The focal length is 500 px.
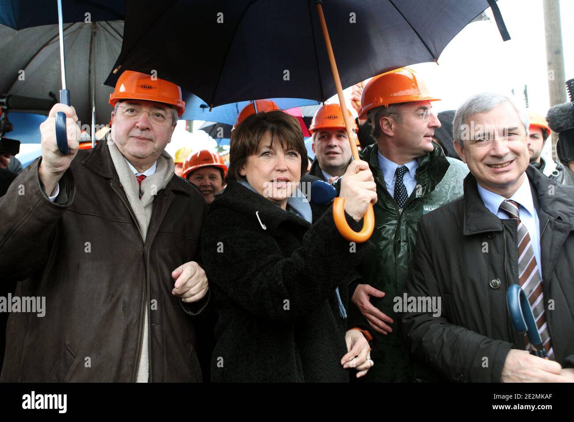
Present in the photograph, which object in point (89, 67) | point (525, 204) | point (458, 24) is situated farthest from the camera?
point (89, 67)

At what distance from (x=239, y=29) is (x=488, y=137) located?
4.89ft

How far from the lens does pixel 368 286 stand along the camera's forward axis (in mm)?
2922

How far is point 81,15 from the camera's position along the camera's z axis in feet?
9.79

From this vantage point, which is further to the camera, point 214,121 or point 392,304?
point 214,121

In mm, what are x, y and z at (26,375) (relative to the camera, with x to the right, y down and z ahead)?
(-1217, 770, 2346)

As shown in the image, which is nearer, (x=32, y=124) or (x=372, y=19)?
(x=372, y=19)

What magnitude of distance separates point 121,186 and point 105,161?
18 centimetres

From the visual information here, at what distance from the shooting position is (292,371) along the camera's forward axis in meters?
2.15

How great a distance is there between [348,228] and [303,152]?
31.9 inches

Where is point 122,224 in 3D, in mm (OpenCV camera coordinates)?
(-840, 67, 2566)

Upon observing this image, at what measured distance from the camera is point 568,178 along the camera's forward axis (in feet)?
13.3

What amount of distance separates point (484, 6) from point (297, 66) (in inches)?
43.1

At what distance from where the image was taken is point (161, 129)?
296 cm

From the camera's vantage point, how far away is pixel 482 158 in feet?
8.03

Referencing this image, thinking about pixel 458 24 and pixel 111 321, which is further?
pixel 458 24

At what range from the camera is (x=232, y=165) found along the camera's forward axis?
8.45ft

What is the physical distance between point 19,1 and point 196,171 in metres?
3.31

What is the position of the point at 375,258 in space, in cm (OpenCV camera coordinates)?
(54, 29, 304)

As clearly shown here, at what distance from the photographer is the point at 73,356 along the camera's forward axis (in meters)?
2.32

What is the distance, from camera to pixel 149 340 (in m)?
2.47

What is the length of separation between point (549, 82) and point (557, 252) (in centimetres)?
564

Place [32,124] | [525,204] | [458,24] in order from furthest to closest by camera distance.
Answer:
[32,124] → [458,24] → [525,204]
